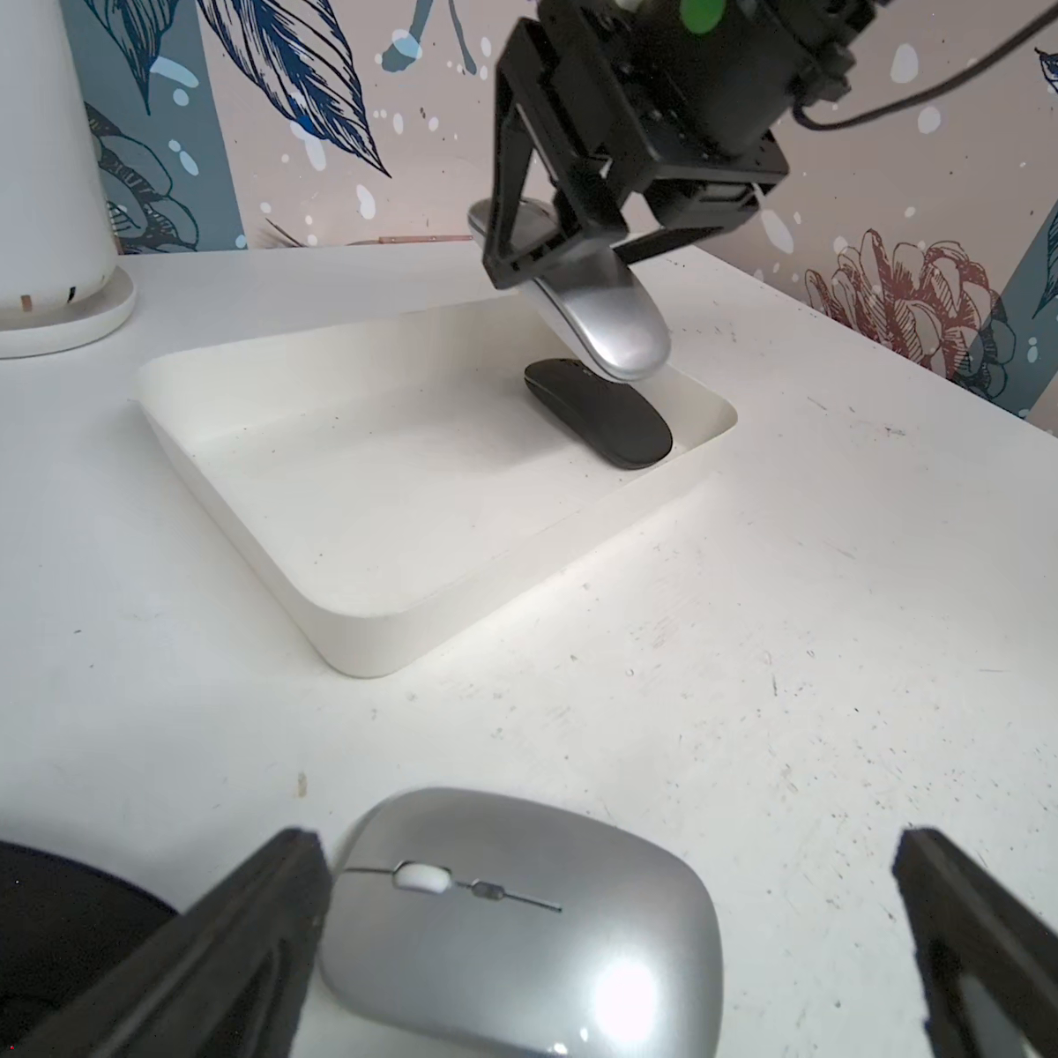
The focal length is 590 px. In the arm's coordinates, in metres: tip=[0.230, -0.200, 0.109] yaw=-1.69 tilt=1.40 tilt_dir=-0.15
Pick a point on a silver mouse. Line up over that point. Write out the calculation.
Silver mouse: at (521, 923)
Going straight down, the gripper lands at: (543, 1023)
Gap right in the picture: about -0.008 m
Gap up in the picture: about 0.019 m
Picture right, in the arm's axes = (cos(yaw), sin(yaw)) = (cos(-1.69), sin(-1.69)) = (-0.119, -0.993)
Picture up, in the arm's axes = (-sin(yaw), cos(yaw)) = (0.993, -0.119)
Move = gap right * picture right + gap up * picture up = -0.008 * (-0.119, -0.993) + 0.019 * (0.993, -0.119) = (0.020, 0.006) m
New position = tip + move = (0.230, -0.200) + (0.020, 0.006) = (0.250, -0.194) m
Length of the move = sqrt(0.020^2 + 0.006^2) = 0.021 m
Lined up already (within 0.02 m)? 0.021 >= 0.02, so no
